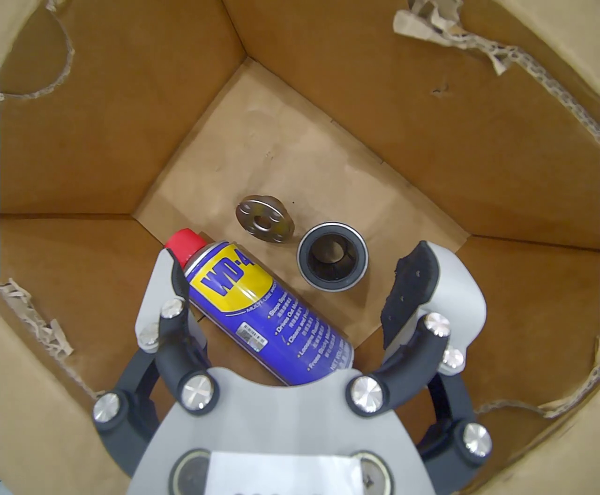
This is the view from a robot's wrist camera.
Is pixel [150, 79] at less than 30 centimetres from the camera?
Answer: Yes
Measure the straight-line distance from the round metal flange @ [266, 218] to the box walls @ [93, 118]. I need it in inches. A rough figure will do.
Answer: 6 inches
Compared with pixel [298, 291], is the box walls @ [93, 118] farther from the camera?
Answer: No
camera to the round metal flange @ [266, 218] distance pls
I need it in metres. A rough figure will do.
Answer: 0.20 metres
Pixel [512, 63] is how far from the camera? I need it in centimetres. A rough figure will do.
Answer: 7 centimetres
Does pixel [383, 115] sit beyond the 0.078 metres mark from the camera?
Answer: Yes
